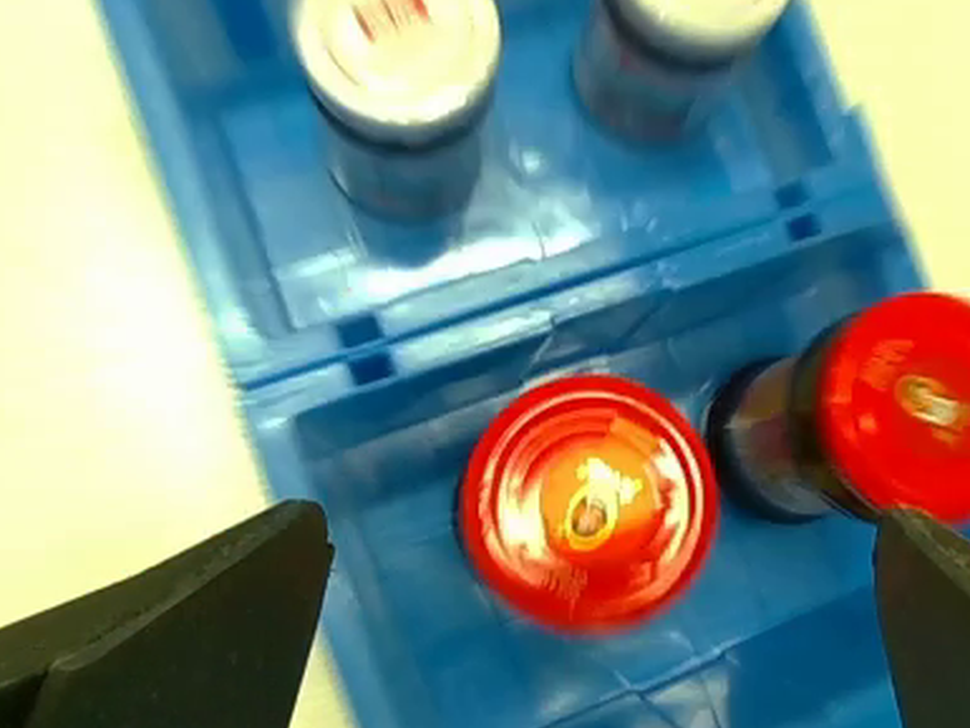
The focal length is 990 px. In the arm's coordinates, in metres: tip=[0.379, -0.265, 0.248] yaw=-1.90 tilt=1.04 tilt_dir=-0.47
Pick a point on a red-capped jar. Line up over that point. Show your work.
Red-capped jar: pixel (590, 484)
Where the gripper would land: (515, 540)
Gap right in the picture ≈ 0.018 m
Gap up in the picture ≈ 0.015 m
Picture right, in the arm's axes = (cos(yaw), sin(yaw)) = (cos(-1.90), sin(-1.90)) = (-0.323, -0.946)
Picture up, in the arm's axes = (-sin(yaw), cos(yaw)) = (0.946, -0.323)
Move = gap right × picture right + gap up × picture up = 0.018 × (-0.323, -0.946) + 0.015 × (0.946, -0.323) = (0.008, -0.022) m
Goal = tip + move = (0.379, -0.265) + (0.008, -0.022) = (0.387, -0.287) m
Length of the move = √(0.008² + (-0.022)²) = 0.023 m
Lined up before moving (within 0.02 m)? 0.023 ≥ 0.02, so no
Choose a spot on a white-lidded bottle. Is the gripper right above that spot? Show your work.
White-lidded bottle: pixel (394, 16)
Where the gripper would land: (515, 540)
Gap right in the picture ≈ -0.037 m
Gap up in the picture ≈ 0.157 m
Picture right, in the arm's axes = (cos(yaw), sin(yaw)) = (cos(-1.90), sin(-1.90)) = (-0.323, -0.946)
Picture up, in the arm's axes = (-sin(yaw), cos(yaw)) = (0.946, -0.323)
Move = gap right × picture right + gap up × picture up = -0.037 × (-0.323, -0.946) + 0.157 × (0.946, -0.323) = (0.160, -0.016) m
Goal = tip + move = (0.379, -0.265) + (0.160, -0.016) = (0.539, -0.281) m
Length of the move = √(0.160² + (-0.016)²) = 0.161 m
Lined up (within 0.02 m)? 0.161 ≥ 0.02, so no
